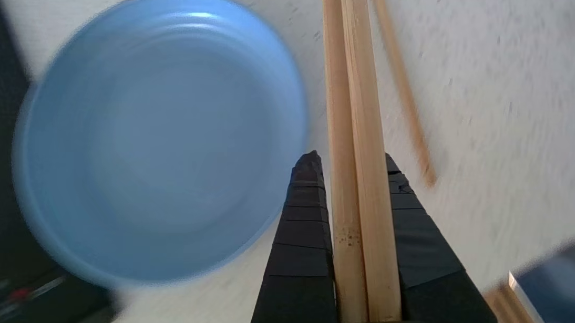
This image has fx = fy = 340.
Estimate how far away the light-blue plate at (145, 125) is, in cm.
23.5
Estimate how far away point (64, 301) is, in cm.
23.3
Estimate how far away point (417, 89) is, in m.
0.24
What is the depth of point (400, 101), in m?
0.24
